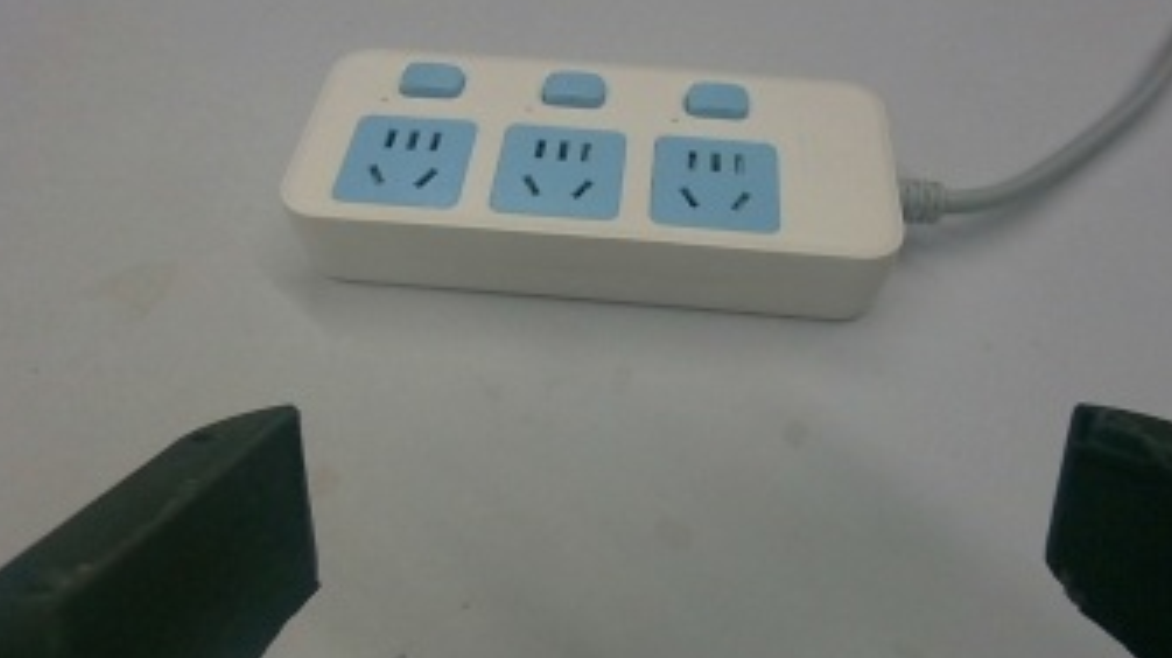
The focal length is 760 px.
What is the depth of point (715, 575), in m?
0.18
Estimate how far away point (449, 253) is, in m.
0.20
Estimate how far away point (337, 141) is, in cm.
20.9
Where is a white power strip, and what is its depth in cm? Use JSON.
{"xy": [599, 183], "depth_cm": 20.1}
